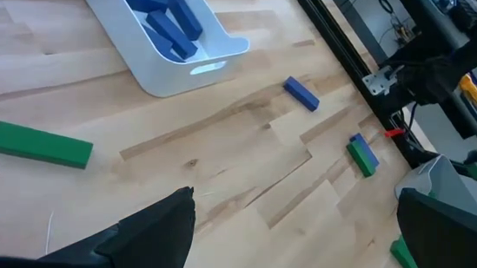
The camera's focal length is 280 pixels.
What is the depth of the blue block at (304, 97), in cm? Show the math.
Physical size ≈ 7.4 cm
Opposite edges: (286, 81), (316, 107)
Size in pixels = √((316 − 286)² + (107 − 81)²) = 40 px
Distance = focal length × physical size ÷ size in pixels = 280 × 7.4 ÷ 40 = 51.8 cm
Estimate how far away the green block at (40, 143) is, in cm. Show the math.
Physical size ≈ 2.7 cm
Opposite edges: (37, 160), (43, 132)
Size in pixels = √((43 − 37)² + (160 − 132)²) = 29 px
Distance = focal length × physical size ÷ size in pixels = 280 × 2.7 ÷ 29 = 26.1 cm
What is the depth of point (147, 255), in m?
0.071
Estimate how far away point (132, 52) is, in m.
0.325
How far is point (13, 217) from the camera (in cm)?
23.5
